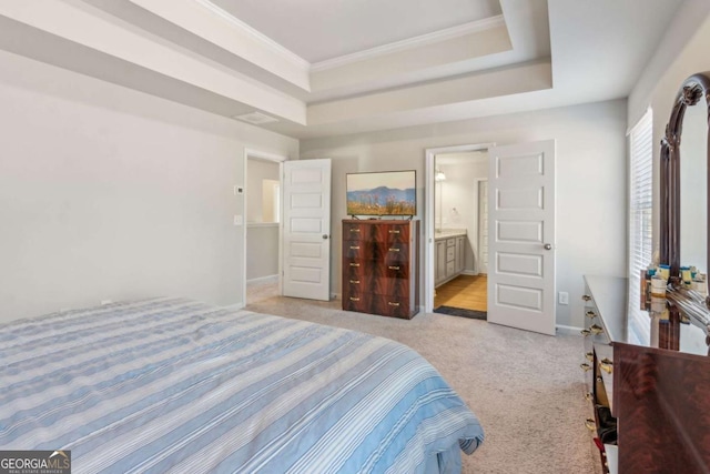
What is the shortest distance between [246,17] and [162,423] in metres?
3.05

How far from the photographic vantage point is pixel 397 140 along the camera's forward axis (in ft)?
15.2

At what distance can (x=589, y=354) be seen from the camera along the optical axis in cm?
188

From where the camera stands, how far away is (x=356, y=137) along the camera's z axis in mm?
4891

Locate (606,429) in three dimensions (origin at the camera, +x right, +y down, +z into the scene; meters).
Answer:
(0.99, 0.76, 1.38)

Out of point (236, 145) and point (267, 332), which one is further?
point (236, 145)

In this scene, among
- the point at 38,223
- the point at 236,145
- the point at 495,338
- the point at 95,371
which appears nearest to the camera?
the point at 95,371

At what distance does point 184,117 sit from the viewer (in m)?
3.71

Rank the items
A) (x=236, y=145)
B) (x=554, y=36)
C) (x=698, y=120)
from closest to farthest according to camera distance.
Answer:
(x=698, y=120)
(x=554, y=36)
(x=236, y=145)

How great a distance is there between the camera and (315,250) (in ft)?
16.5

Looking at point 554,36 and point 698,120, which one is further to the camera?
point 554,36

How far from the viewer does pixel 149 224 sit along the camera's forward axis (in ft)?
11.3

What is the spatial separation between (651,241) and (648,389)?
2.10 m

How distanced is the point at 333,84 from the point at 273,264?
13.0ft

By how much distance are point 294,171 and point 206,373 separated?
413 cm

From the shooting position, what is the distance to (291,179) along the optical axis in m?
5.10

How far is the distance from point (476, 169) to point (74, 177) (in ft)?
21.9

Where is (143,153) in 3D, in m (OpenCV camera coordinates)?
(-2.04, -0.80, 3.36)

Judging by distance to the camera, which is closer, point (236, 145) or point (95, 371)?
point (95, 371)

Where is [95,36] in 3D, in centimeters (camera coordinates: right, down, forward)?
(-180, -140, 243)

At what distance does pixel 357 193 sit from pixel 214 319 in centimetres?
316

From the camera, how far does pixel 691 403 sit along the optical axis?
0.84 meters

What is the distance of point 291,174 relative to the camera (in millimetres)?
5098
